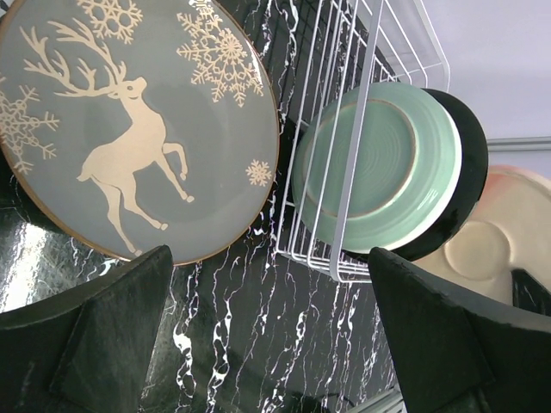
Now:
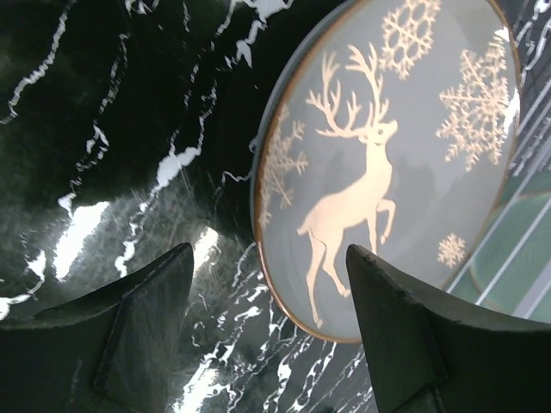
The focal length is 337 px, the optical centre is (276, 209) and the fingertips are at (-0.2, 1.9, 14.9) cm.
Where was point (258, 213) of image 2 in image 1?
[12, 163]
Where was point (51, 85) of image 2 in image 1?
out of view
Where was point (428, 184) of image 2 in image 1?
[206, 123]
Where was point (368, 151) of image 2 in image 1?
[125, 104]
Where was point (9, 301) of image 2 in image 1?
out of view
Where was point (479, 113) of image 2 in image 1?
[224, 59]
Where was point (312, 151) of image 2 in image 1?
[59, 110]
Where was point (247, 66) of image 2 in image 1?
out of view
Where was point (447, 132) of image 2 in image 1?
[201, 79]
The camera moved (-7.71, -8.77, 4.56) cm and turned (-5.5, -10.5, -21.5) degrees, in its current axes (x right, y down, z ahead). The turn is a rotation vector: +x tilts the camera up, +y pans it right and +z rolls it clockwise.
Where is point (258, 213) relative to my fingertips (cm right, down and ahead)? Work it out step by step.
In image 1: (12, 163)
Lens distortion: small
Corrected for the turn = (12, 163) rotated by (5.5, 10.5, 21.5) degrees = (130, 61)
Shift in y = 61 - 213 = -152 px
Pixels from centre = 61 - 209 = -148 px
Depth = (focal length × move down - pixels from centre × move ahead) / shift = (337 × (-8.77) - (-148) × 4.56) / (-152) = (-2955.49 - (-674.88)) / (-152) = -2280.61 / (-152) = 15.0 cm
Right of the camera = (x - centre x) × depth / focal length = (258 - 276) × 15.0 / 337 = -0.8 cm
Down from the camera = (y - centre y) × depth / focal length = (213 - 209) × 15.0 / 337 = 0.2 cm
Offset = (right, down, depth) - fingertips = (-0.8, 0.2, 15.0) - (-0.2, 1.9, 14.9) = (-0.6, -1.7, 0.1) cm
Is that point where the fingertips would close? maybe
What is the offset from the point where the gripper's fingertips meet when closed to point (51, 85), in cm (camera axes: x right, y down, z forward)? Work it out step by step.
In image 1: out of view, so can't triangulate
Estimated depth ≈ 13.5 cm
Right of the camera ≈ -9.2 cm
Down from the camera ≈ -5.1 cm
Offset = (right, down, depth) - fingertips = (-9.2, -5.1, 13.5) - (-0.2, 1.9, 14.9) = (-9.0, -7.0, -1.4) cm
Is that point where the fingertips would close? no
